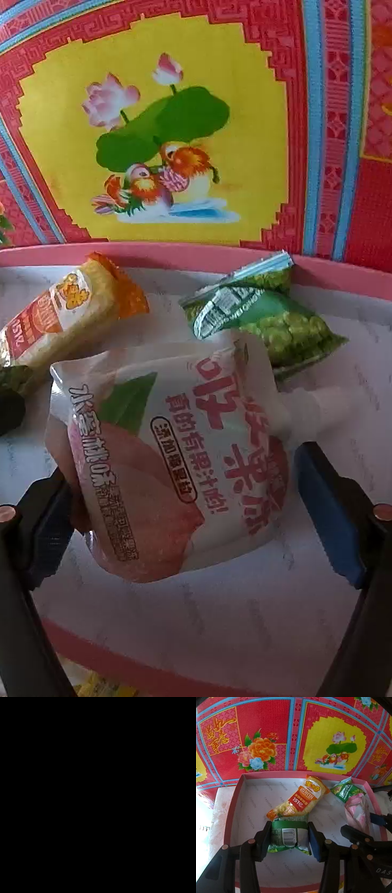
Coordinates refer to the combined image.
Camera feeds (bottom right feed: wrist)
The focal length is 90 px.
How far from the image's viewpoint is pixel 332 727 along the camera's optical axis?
9.3 cm

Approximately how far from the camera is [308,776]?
0.521ft

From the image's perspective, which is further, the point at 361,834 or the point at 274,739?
the point at 274,739

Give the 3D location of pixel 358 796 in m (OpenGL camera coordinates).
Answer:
(0.087, -0.001, -0.103)

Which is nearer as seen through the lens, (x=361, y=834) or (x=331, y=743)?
(x=361, y=834)

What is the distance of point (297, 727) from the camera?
0.09 metres

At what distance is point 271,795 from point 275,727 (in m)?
0.11

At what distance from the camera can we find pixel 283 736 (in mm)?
104

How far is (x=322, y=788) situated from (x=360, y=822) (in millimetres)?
80

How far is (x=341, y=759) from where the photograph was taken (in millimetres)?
140

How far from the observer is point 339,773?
0.17 meters

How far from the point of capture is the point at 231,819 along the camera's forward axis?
10.2cm

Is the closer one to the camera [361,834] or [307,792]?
[361,834]

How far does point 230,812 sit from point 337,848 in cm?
13.2

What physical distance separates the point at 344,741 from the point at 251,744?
0.14 metres

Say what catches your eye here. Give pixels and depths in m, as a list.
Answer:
- pink box (232,811): 0.107 m
- orange rice-cracker pack (302,799): 0.132 m
- green snack packet (289,832): 0.093 m

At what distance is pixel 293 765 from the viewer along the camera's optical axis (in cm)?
14.6

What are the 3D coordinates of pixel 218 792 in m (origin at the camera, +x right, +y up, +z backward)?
(-0.159, 0.008, -0.148)
